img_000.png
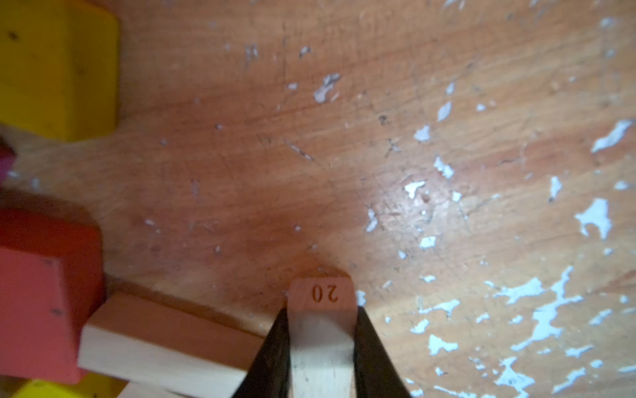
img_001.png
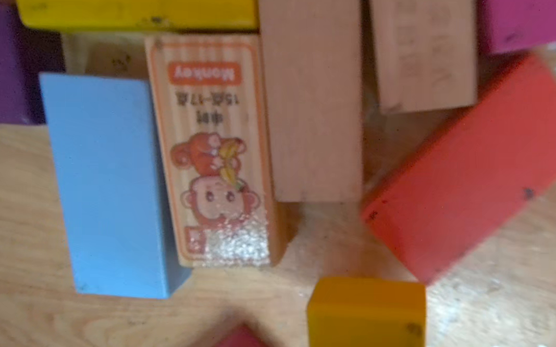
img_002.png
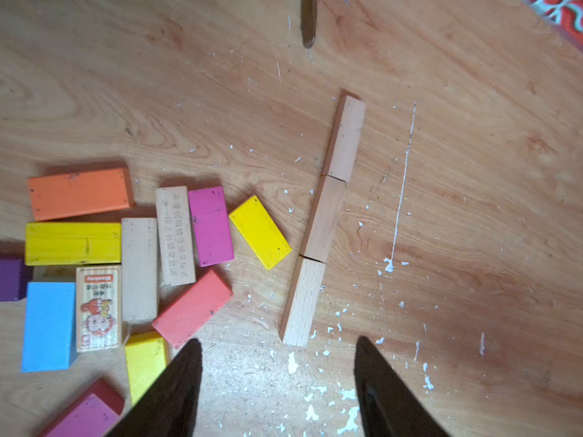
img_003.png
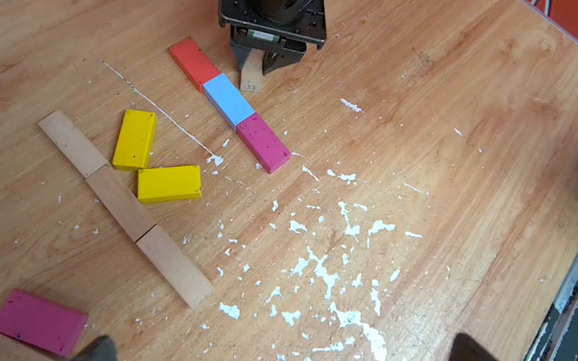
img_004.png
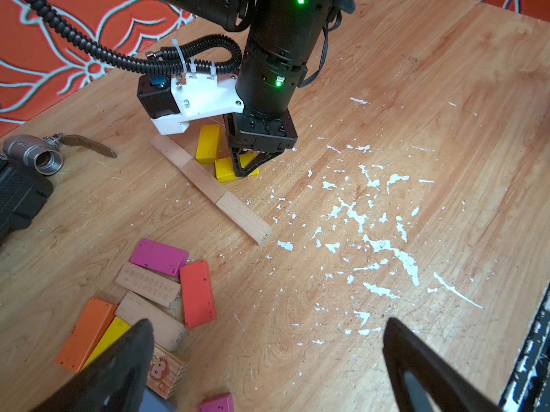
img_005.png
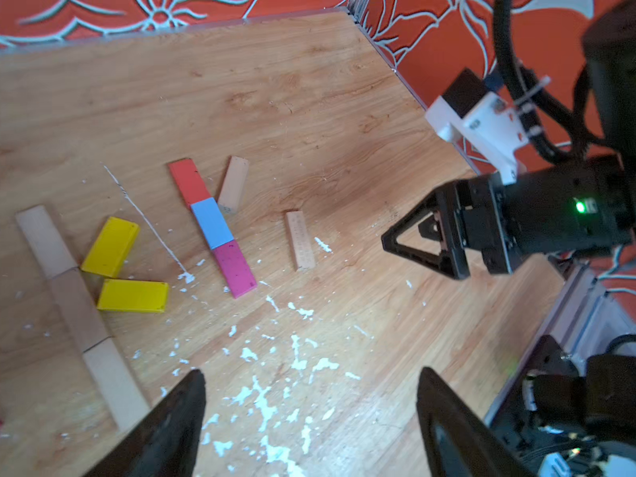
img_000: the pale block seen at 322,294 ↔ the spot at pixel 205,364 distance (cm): 5.2
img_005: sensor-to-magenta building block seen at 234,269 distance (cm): 31.1
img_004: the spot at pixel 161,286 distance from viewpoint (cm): 25.5
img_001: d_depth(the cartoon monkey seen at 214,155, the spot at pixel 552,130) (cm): 2.7
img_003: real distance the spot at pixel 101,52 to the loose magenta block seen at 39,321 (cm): 26.6
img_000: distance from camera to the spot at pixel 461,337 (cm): 10.5
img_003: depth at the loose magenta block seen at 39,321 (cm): 25.9
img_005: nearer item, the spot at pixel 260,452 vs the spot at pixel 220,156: spot at pixel 260,452
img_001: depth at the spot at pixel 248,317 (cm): 13.0
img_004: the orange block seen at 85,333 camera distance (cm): 23.8
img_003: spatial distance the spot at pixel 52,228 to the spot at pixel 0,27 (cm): 23.6
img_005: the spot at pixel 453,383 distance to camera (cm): 36.6
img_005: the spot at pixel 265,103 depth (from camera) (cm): 43.4
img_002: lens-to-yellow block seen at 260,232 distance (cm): 21.7
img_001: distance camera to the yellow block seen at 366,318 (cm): 7.6
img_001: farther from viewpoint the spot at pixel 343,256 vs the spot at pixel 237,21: spot at pixel 343,256
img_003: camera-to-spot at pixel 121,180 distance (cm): 30.8
